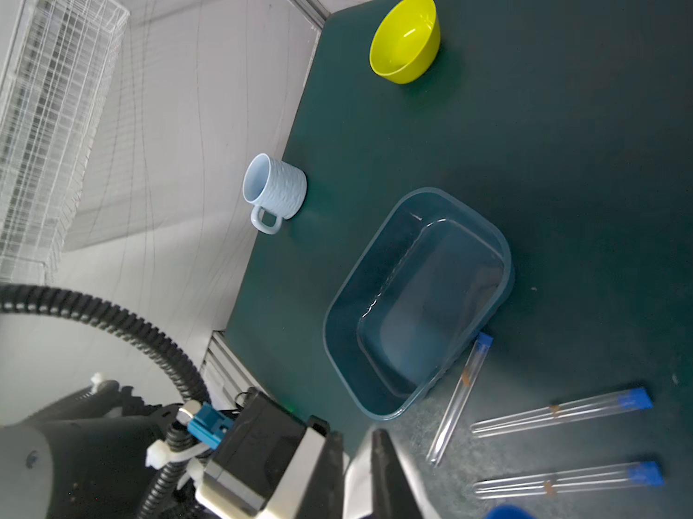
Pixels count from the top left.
gripper pushed 70 mm where it points... still short of the blue cap at pixel (635, 400)? yes
Question for the scene: gripper goes 400 mm ahead in its facing direction — is the test tube at pixel (483, 342) still beyond it? no
Do you need to move left to be aligned with the test tube at pixel (483, 342)? no
how much do we shift the wrist sideways to center the fingers on the blue cap at pixel (635, 400) Just about 238 mm to the right.
